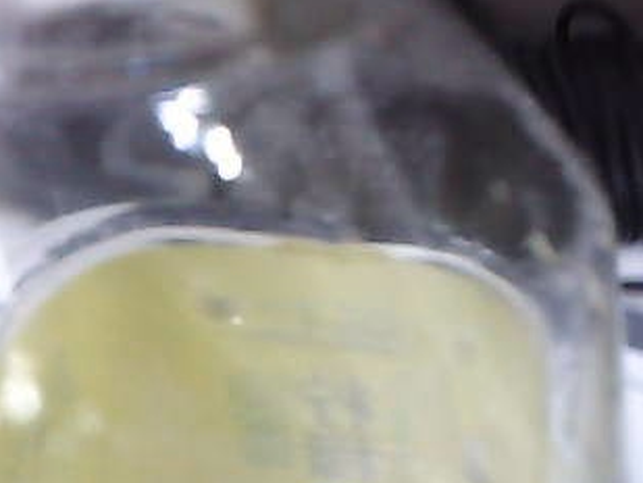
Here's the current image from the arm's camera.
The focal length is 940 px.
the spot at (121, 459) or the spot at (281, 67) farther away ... spot at (281, 67)
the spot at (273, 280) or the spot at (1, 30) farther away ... spot at (1, 30)
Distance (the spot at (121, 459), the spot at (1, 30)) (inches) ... 7.3
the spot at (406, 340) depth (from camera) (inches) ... 9.4
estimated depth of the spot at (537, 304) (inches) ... 9.9
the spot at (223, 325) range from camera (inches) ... 9.7
